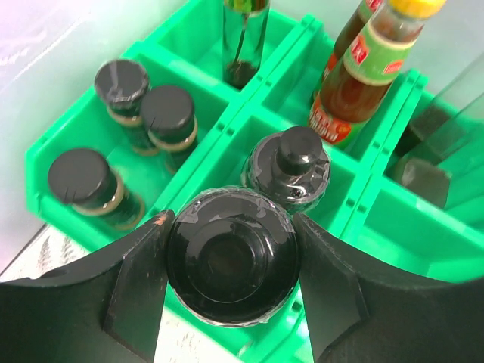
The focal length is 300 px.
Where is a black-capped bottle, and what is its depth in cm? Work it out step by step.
Location: (83, 181)
Edge pixels: (77, 210), (116, 172)
Apparent size = √((116 − 77)² + (210 − 172)²) = 54 px
Actual size ≈ 3.8 cm
Distance from the camera = focal length × actual size / apparent size = 300 × 3.8 / 54 = 21.1 cm
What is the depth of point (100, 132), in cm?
28.3
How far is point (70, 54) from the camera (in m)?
0.247
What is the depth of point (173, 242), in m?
0.123
